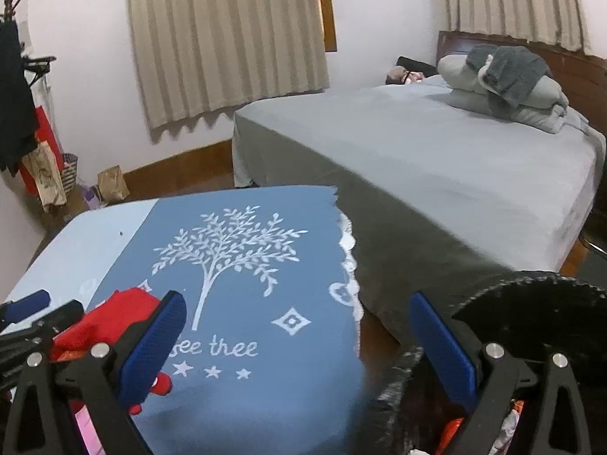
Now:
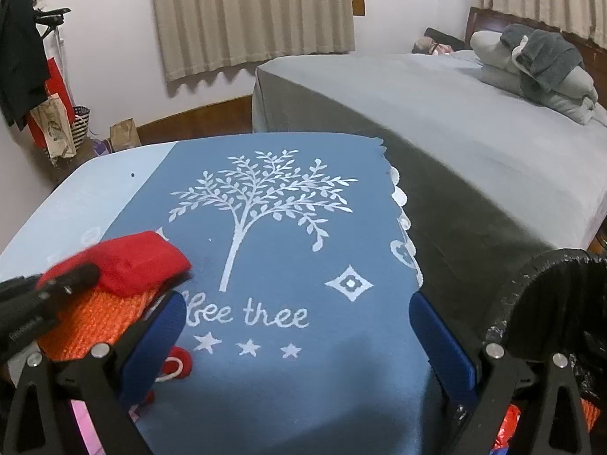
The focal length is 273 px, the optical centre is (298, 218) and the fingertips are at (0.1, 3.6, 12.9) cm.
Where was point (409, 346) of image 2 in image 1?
[340, 371]
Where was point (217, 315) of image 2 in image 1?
[190, 348]
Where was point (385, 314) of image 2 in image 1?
[318, 344]
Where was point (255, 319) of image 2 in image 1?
[218, 350]
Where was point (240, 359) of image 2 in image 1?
[206, 380]
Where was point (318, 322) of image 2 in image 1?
[264, 352]
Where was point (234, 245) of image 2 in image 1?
[203, 294]
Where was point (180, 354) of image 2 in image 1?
[163, 377]
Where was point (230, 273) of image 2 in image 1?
[200, 316]
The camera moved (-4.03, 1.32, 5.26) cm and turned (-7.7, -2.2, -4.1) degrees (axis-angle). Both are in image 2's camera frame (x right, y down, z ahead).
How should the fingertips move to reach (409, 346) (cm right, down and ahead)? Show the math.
In image 1: (340, 371)
Lens distortion: too large to triangulate
Estimated depth ≈ 15.1 cm
Right of the camera ≈ 7.1 cm
Down from the camera ≈ 8.3 cm
From the fingertips = (right, down, depth) - fingertips = (7.1, 8.3, 15.1) - (0.1, 3.6, 12.9) = (7.0, 4.7, 2.2) cm
Would closing now pinch that exact spot? no
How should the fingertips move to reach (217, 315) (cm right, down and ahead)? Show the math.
In image 1: (190, 348)
Lens distortion: too large to triangulate
Estimated depth ≈ 18.0 cm
Right of the camera ≈ -5.8 cm
Down from the camera ≈ 6.9 cm
From the fingertips = (right, down, depth) - fingertips = (-5.8, 6.9, 18.0) - (0.1, 3.6, 12.9) = (-5.9, 3.3, 5.1) cm
Would closing now pinch that exact spot? no
